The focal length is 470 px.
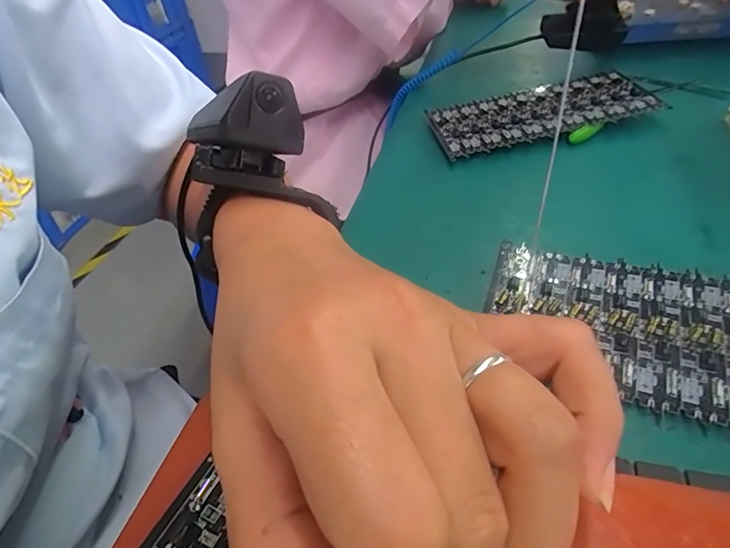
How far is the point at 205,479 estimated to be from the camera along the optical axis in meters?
0.146

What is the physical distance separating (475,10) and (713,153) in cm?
41.1

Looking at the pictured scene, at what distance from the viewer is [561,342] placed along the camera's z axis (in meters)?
0.115

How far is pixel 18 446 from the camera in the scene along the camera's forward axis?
0.164m

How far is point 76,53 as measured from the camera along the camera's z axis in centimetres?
22.5

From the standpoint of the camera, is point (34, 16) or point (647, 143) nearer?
point (34, 16)

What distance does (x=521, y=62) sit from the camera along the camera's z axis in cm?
50.9

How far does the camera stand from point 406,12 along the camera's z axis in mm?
426

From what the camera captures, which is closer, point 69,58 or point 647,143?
point 69,58

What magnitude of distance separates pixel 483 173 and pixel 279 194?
197 millimetres

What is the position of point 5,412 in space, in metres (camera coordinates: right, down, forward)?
(-0.122, 0.047, 0.159)

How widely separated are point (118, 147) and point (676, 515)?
280mm

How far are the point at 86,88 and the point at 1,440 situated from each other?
16.8cm

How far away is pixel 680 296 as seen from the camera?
0.214m

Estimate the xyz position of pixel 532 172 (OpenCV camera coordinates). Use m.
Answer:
(0.121, -0.074, 0.339)

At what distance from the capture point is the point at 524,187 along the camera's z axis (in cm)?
34.0

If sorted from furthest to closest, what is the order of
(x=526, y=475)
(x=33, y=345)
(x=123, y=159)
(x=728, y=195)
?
1. (x=728, y=195)
2. (x=123, y=159)
3. (x=33, y=345)
4. (x=526, y=475)

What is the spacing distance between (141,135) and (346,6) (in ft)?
0.970

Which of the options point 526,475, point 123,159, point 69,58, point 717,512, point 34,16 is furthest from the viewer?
point 123,159

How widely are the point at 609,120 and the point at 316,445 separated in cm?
35.8

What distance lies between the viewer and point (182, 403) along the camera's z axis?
375mm

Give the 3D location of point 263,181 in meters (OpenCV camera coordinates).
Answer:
(-0.043, -0.039, 0.196)

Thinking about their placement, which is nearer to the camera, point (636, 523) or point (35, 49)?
point (636, 523)
